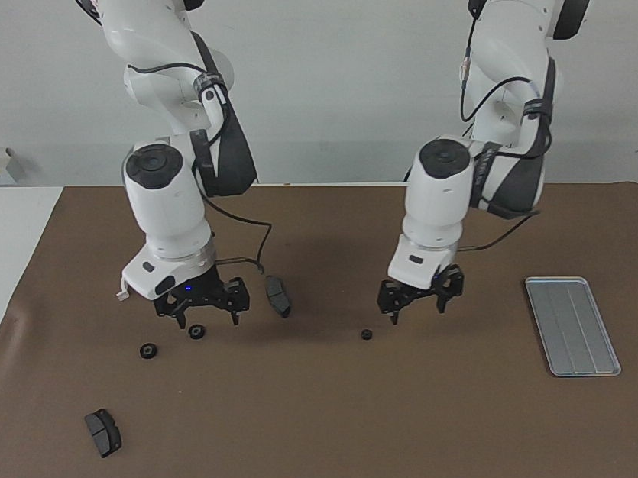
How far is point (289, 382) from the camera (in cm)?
92.0
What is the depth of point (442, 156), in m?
0.61
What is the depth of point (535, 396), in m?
0.91
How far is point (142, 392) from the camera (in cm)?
90.2
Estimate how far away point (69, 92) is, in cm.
167.9
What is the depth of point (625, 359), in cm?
95.9
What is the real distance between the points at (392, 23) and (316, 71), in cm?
30.1
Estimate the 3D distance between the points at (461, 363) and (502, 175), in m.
0.43
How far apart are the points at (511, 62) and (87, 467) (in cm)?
96.8
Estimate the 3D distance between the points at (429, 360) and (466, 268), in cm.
26.1
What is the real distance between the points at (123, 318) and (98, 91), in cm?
109.5
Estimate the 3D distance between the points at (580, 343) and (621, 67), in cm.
124.9
